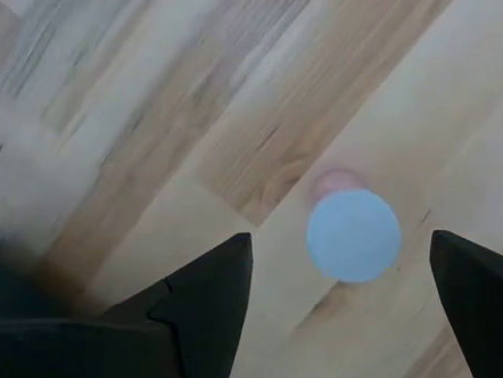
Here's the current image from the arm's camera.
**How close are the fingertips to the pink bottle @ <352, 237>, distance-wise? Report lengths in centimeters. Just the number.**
0.7

